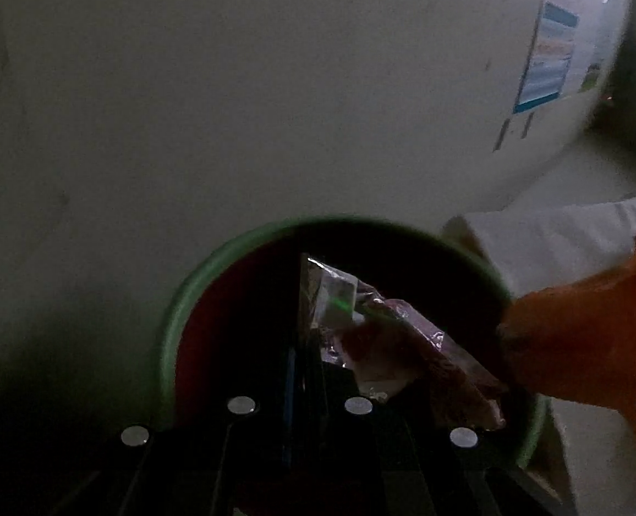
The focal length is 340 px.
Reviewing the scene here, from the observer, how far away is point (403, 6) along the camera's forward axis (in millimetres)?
273

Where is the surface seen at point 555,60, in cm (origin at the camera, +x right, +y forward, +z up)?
(61.1, 58.5, 49.7)

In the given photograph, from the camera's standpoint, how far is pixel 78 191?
210 millimetres

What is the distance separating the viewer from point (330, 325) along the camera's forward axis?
0.129m

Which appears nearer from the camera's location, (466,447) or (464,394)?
(466,447)

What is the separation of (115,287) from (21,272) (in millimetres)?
99

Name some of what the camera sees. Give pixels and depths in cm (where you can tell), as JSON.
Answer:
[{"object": "pink foil wrapper", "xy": [387, 343], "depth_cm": 13.9}, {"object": "pale wall", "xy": [189, 79], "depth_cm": 21.3}, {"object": "orange wrapper", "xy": [618, 326]}]

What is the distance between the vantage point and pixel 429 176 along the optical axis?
1.771 ft

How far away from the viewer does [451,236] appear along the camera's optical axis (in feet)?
0.996

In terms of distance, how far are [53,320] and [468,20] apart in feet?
1.997

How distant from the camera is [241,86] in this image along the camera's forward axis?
0.244 metres

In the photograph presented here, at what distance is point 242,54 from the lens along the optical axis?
224mm

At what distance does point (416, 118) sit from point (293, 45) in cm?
22.9

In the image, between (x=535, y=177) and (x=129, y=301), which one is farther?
(x=535, y=177)

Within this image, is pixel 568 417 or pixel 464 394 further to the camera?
pixel 568 417

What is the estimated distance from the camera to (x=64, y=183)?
7.75 inches

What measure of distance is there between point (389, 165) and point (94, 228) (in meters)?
0.366

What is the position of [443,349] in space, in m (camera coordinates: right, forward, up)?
(0.056, 0.140, -0.040)
